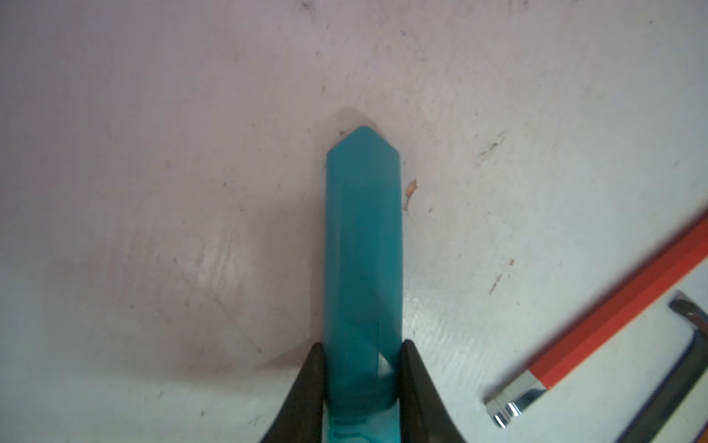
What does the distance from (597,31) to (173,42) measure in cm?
14.2

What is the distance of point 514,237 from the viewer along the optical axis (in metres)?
0.10

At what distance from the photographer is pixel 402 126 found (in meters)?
0.09

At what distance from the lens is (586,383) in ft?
0.44

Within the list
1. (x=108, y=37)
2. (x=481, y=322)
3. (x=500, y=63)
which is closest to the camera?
(x=108, y=37)

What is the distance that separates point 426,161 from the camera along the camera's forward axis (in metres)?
0.09

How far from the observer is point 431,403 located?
0.06 metres

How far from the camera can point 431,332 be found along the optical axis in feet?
0.35

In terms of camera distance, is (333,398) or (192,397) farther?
(192,397)

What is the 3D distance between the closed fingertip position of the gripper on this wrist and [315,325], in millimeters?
19

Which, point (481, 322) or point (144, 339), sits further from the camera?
point (481, 322)

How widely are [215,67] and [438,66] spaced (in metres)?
0.07

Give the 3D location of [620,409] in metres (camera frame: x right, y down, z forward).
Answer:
(0.153, 0.104, 0.144)

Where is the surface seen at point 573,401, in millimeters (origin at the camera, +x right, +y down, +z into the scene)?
(118, 93, 134)

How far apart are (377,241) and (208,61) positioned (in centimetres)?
6.9

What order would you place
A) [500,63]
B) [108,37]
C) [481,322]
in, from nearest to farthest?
[108,37]
[500,63]
[481,322]

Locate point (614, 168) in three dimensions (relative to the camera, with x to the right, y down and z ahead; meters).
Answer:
(0.109, -0.019, 0.105)

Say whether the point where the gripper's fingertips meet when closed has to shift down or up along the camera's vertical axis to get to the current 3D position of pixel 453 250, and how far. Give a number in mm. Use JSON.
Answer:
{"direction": "up", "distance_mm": 39}

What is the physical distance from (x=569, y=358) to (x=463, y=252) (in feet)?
0.24

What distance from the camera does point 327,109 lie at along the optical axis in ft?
0.26

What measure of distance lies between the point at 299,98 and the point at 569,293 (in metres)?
0.14

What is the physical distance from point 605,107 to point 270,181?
131 millimetres

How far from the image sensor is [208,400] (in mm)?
94

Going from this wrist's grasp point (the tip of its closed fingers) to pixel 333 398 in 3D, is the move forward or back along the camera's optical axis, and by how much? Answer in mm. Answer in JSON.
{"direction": "back", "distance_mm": 27}

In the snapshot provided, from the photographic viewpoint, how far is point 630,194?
109 millimetres

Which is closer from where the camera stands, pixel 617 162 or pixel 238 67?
pixel 238 67

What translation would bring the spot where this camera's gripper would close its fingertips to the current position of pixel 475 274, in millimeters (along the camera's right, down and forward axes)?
(51, -29, 10)
